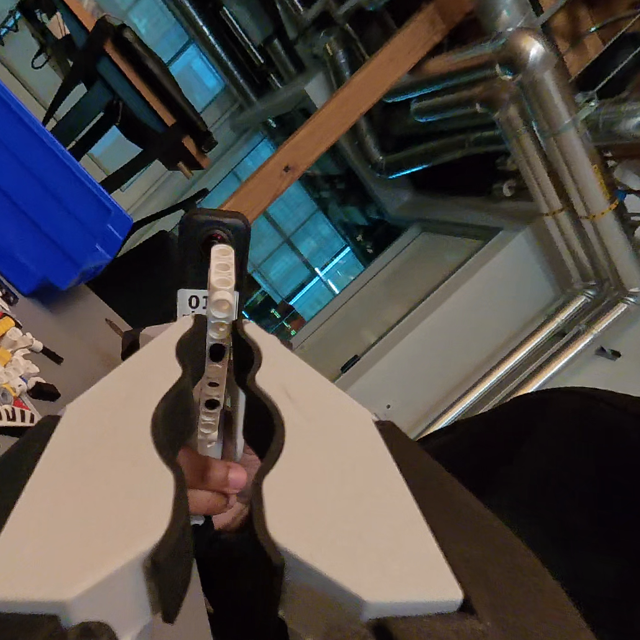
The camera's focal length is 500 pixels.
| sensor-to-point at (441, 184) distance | 4.47m |
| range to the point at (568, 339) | 3.22m |
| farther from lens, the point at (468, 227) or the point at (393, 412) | the point at (468, 227) |
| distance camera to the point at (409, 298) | 3.83m |
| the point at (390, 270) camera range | 4.30m |
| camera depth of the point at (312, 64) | 4.62m |
